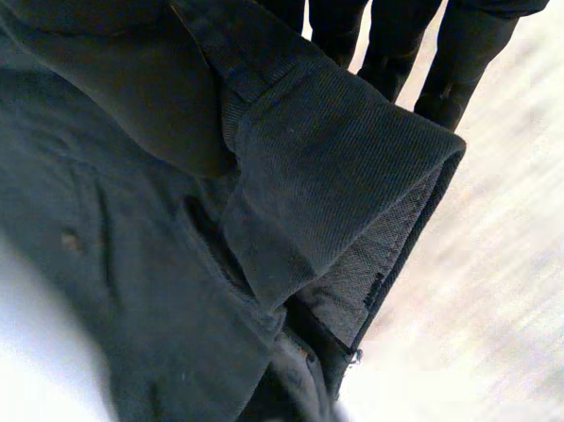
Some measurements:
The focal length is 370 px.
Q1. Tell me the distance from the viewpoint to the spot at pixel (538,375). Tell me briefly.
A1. Depth: 41.7cm.

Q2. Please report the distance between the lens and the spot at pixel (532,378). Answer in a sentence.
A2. I'd say 41.9cm.

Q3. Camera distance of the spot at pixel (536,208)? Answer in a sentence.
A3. The camera is 43.1cm from the spot at pixel (536,208).

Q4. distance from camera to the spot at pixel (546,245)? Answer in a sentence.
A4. It's 42.3cm away.

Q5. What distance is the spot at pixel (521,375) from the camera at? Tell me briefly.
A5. 42.4cm.

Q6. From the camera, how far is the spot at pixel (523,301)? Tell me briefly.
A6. Close to 42.9cm.

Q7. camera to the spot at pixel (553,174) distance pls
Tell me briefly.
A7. Roughly 42.7cm from the viewpoint.

